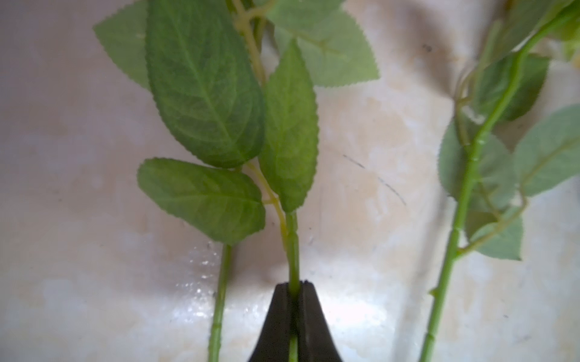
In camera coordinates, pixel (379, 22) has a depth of 4.3 inches.
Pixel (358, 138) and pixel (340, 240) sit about 2.2 inches from each other.
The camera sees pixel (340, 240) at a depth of 4.6 inches.
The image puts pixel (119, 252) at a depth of 3.9 inches.
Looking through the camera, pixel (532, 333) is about 5.5 inches away.
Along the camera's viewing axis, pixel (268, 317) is 2.8 inches out.
